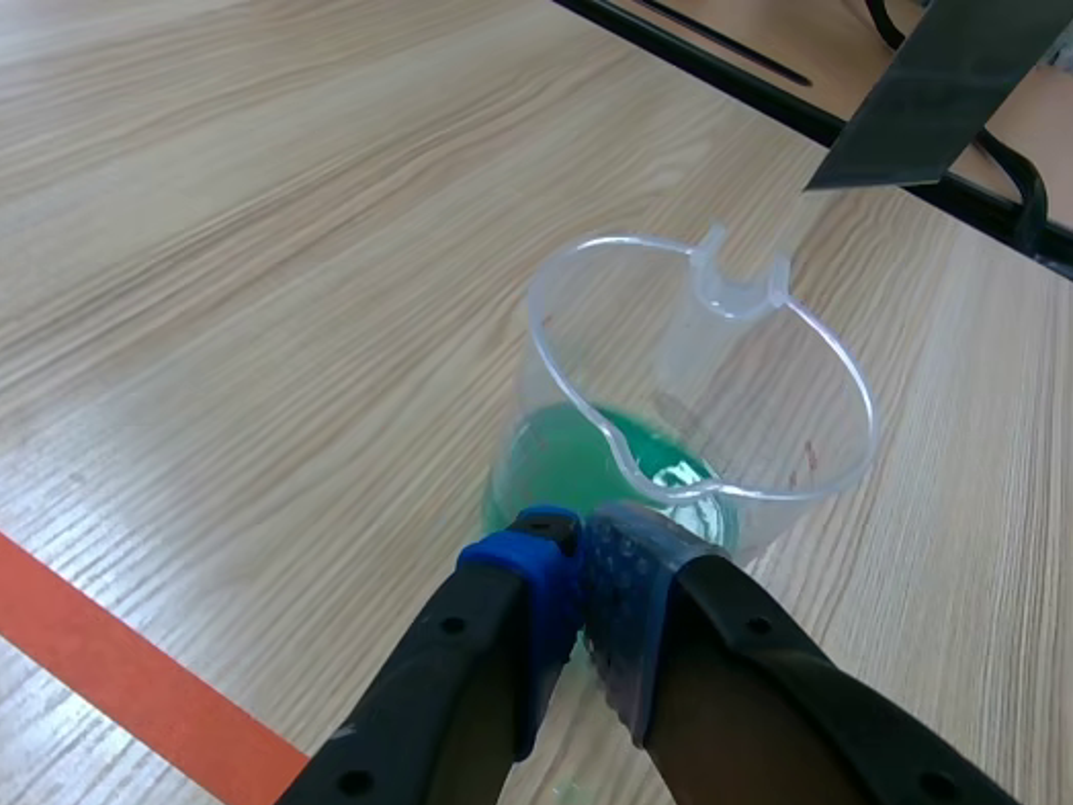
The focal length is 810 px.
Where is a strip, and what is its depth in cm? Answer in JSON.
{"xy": [41, 613], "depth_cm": 20.1}
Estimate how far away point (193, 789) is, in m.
0.186
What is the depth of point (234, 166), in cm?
33.8
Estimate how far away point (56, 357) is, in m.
0.251
